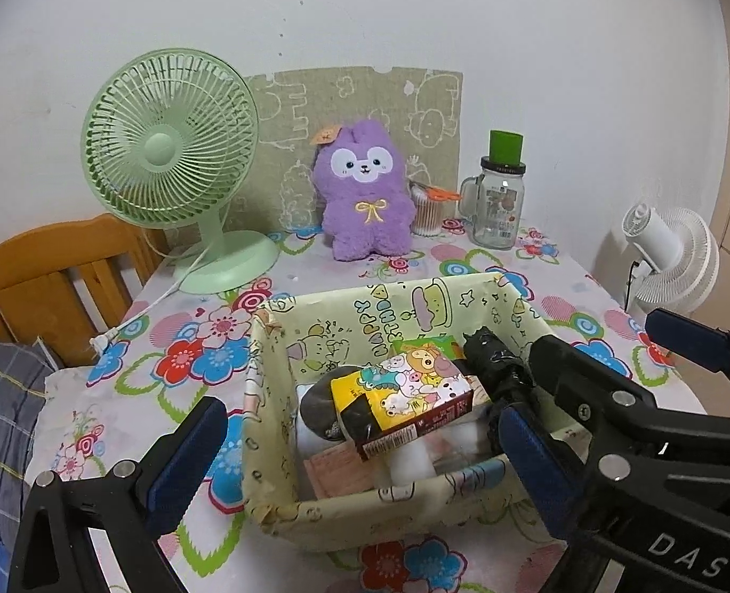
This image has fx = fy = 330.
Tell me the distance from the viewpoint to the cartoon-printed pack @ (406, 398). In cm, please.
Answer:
17.8 centimeters
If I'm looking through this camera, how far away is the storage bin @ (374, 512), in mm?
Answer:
110 millimeters
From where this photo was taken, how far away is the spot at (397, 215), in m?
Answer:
0.459 meters
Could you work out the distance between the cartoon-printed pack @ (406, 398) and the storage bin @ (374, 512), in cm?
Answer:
7.6 centimeters
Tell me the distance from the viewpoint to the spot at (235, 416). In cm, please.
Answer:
25.7 centimeters
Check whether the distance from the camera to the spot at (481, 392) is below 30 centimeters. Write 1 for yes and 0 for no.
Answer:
1
